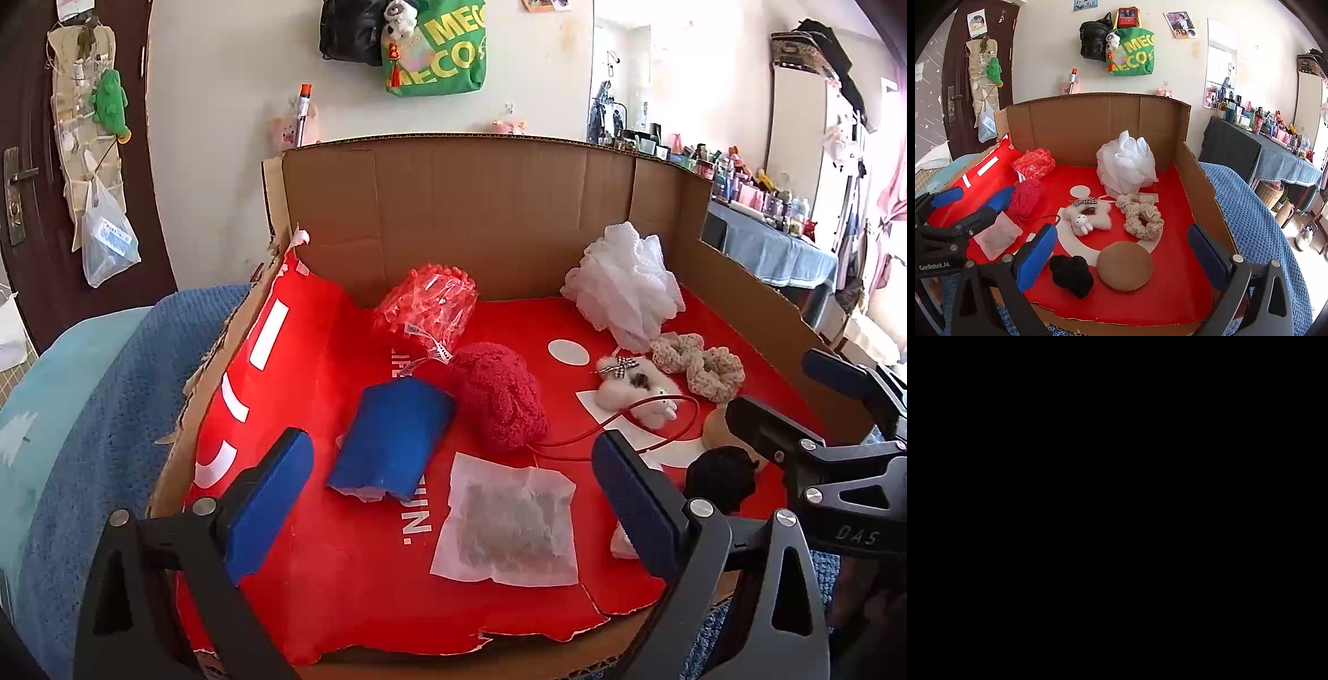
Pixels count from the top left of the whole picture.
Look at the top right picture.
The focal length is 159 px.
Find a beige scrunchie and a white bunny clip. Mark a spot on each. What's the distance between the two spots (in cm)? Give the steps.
Beige scrunchie: pixel (1142, 216), depth ≈ 18.1 cm
White bunny clip: pixel (1088, 216), depth ≈ 18.0 cm
Offset across the image ≈ 6.4 cm
Depth offset = 18.1 - 18.0 = 0.1 cm
Straight-line distance = sqrt(offset across the image^2 + depth offset^2) = sqrt(6.4^2 + 0.1^2) = 6.4 cm
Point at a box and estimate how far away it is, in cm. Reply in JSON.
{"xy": [1196, 186], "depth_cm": 16.7}
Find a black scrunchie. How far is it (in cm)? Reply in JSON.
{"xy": [1071, 274], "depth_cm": 10.4}
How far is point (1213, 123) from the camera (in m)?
1.050
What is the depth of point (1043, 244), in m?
0.084
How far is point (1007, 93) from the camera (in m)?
1.026
